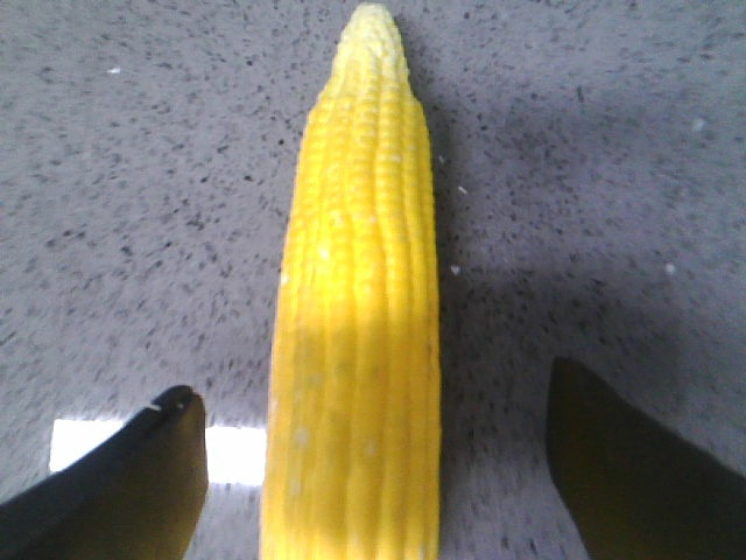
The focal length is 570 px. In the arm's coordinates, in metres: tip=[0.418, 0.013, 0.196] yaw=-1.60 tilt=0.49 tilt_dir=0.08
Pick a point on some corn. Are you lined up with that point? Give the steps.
Corn: at (353, 446)
Going straight down, the gripper lands at: (390, 404)
Gap right in the picture ≈ -0.010 m
Gap up in the picture ≈ -0.010 m
Picture right, in the arm's axes = (cos(yaw), sin(yaw)) = (cos(-1.60), sin(-1.60)) = (-0.029, -1.000)
Picture up, in the arm's axes = (-sin(yaw), cos(yaw)) = (1.000, -0.029)
Move = gap right × picture right + gap up × picture up = -0.010 × (-0.029, -1.000) + (-0.010) × (1.000, -0.029) = (-0.010, 0.010) m
Target = tip + move = (0.418, 0.013) + (-0.010, 0.010) = (0.408, 0.023) m
Distance to move = √((-0.010)² + 0.010²) = 0.014 m
Lined up (within 0.02 m)? 0.014 < 0.02, so yes
